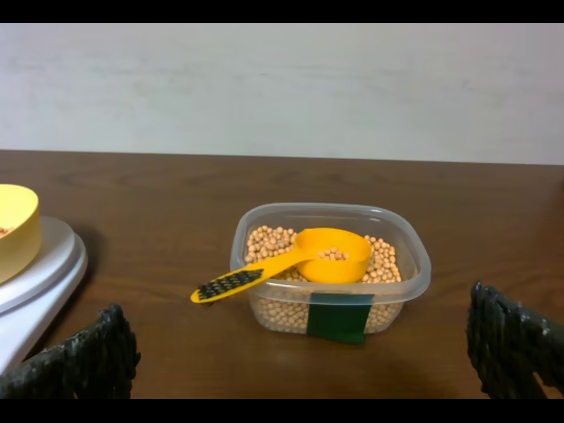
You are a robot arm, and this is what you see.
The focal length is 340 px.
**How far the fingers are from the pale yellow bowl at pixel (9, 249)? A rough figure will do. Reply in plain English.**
Measured at the fingertips, my distance to the pale yellow bowl at pixel (9, 249) is 11 inches.

